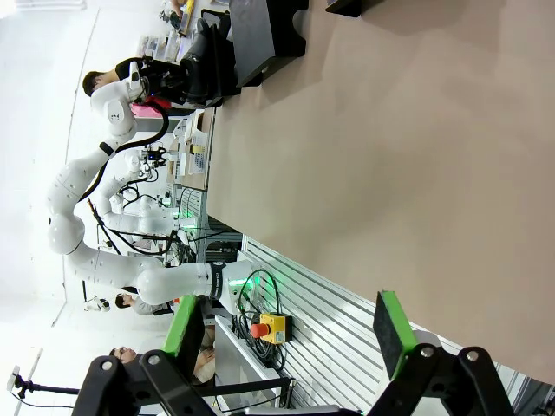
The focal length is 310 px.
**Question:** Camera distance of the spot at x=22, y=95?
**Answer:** Close to 3640 millimeters.

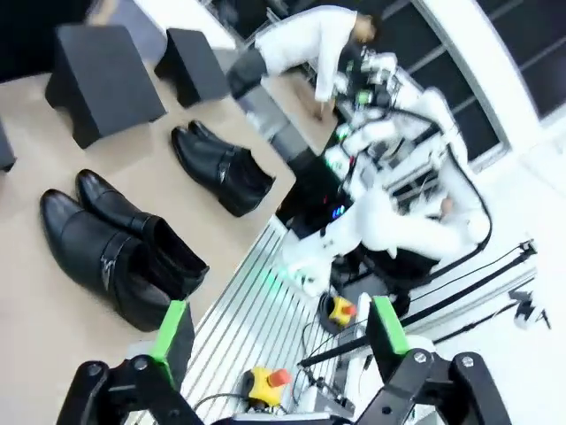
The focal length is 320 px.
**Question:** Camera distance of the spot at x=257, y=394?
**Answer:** Close to 639 millimeters.

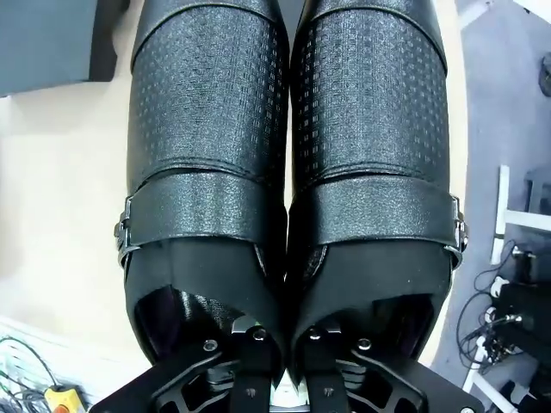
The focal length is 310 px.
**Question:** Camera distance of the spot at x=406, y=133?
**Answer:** Close to 102 millimeters.

